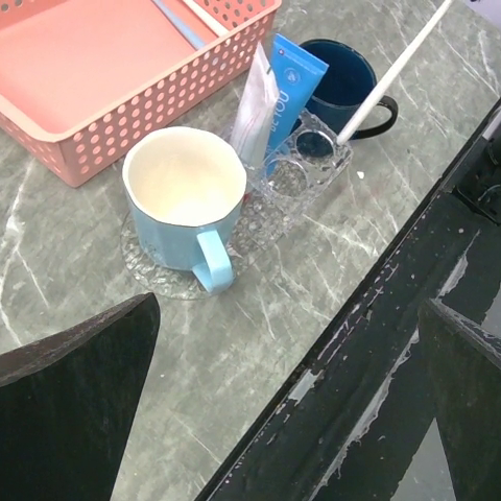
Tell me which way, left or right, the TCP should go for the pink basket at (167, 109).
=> left
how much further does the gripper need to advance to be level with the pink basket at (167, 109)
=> 0.300 m
